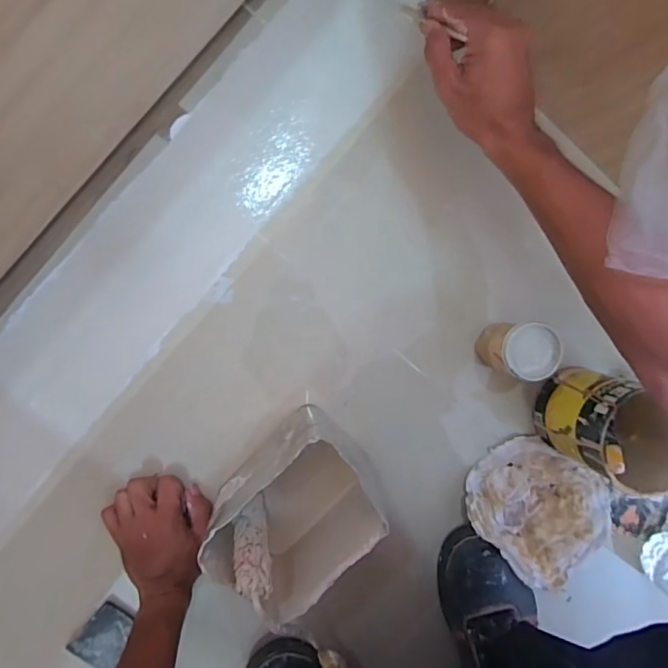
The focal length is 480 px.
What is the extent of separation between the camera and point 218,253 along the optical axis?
0.576 metres

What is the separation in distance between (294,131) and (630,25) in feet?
1.089

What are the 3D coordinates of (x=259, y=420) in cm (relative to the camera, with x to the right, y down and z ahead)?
(-8.6, 10.0, 55.8)

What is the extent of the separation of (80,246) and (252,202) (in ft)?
0.632

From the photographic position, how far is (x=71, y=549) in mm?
578

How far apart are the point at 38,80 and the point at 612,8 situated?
0.450 metres

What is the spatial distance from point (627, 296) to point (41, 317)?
55.5 centimetres

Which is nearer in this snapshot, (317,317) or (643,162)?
(643,162)

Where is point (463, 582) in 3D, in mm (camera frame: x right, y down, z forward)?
(145, 279, 540)

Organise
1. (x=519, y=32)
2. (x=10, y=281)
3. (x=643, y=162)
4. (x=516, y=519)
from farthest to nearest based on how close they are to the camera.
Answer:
1. (x=516, y=519)
2. (x=10, y=281)
3. (x=519, y=32)
4. (x=643, y=162)

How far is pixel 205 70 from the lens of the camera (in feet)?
1.660

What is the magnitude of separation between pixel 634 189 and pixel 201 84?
426 millimetres

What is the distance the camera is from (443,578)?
22.20 inches

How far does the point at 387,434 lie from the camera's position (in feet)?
1.840

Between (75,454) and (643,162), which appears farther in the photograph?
(75,454)

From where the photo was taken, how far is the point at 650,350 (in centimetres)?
33.8

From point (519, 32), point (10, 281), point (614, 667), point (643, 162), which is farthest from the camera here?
point (10, 281)

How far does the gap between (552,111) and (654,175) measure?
0.276 metres

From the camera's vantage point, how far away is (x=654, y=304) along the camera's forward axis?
1.087 feet

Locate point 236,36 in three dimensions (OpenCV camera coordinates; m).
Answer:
(-0.102, -0.314, 0.507)

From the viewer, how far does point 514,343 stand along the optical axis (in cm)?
47.6

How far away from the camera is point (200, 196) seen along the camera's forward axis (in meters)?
0.545
